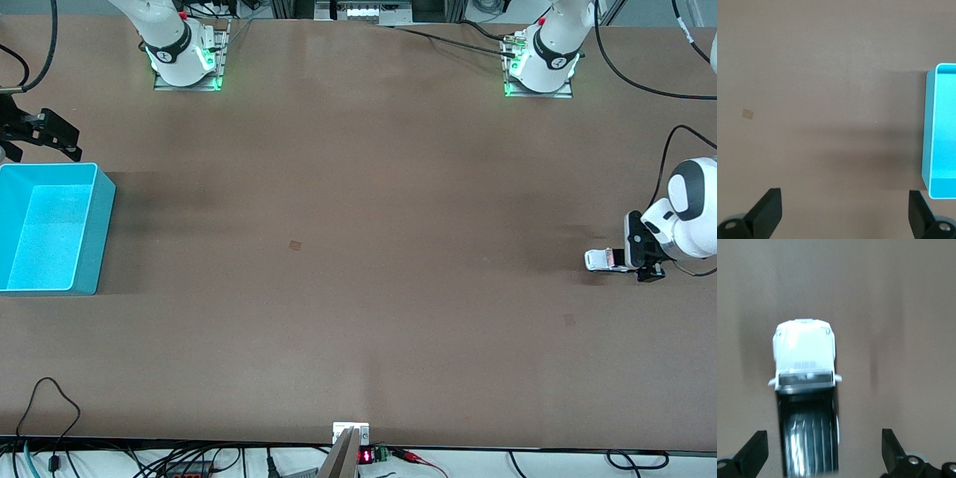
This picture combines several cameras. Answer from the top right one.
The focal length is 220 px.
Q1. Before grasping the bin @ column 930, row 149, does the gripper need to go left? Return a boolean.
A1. false

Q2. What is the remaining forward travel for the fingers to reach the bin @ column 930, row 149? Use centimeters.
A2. Roughly 34.6 centimeters ahead of the tips.

